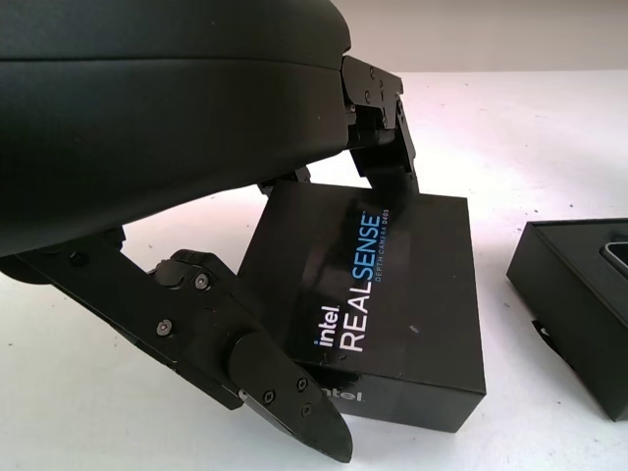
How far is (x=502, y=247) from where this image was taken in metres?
0.256

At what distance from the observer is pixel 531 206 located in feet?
0.944

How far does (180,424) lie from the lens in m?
0.175

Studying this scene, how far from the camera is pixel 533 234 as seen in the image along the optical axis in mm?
210

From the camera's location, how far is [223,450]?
0.546 feet

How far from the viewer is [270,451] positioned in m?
0.166

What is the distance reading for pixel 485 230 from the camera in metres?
0.269

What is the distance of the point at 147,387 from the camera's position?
18.9 cm

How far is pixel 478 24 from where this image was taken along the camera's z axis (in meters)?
0.480
